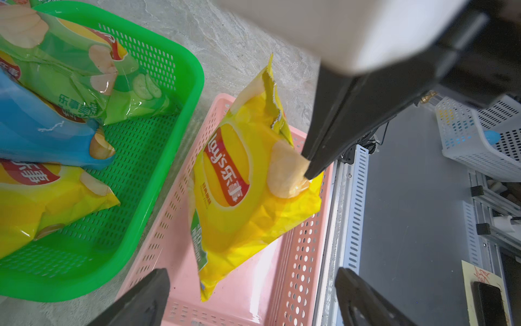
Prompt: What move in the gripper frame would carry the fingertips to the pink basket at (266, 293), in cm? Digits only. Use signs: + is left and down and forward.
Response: [-2.2, 24.1, 13.2]

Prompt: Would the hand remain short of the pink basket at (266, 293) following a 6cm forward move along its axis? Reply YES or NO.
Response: YES

